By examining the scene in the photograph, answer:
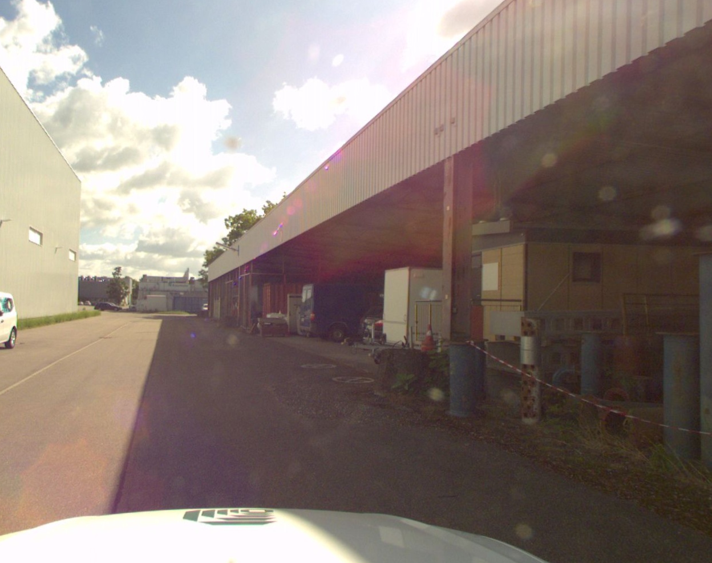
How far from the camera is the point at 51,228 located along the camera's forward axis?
41.3 m

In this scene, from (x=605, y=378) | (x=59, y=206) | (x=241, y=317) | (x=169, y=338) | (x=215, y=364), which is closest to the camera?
(x=605, y=378)

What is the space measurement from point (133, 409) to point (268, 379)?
3783 mm

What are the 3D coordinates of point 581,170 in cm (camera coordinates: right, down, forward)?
(535, -274, 1592)

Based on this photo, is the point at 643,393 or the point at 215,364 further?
the point at 215,364

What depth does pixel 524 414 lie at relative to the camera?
7635 mm

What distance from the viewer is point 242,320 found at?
34.2m

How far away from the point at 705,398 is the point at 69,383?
932 centimetres

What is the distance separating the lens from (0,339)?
1438 centimetres

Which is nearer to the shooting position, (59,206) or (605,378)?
(605,378)

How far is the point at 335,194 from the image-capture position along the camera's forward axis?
15514 mm

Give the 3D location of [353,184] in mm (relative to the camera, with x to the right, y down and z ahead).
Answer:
(-229, -2357, 14157)

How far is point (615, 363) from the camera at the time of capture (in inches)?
327

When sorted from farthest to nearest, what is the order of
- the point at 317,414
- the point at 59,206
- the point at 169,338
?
1. the point at 59,206
2. the point at 169,338
3. the point at 317,414

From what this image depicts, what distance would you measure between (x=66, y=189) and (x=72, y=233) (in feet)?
17.2

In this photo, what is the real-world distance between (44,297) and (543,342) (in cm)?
4098

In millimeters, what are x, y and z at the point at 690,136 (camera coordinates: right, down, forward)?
(6604, -2939, 13693)

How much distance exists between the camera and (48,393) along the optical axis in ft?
28.2

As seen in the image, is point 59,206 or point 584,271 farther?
point 59,206

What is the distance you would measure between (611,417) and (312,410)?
3478 mm

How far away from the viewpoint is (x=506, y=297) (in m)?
11.9

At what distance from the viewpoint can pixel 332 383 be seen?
10.5 metres

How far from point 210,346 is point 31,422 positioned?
12587 millimetres
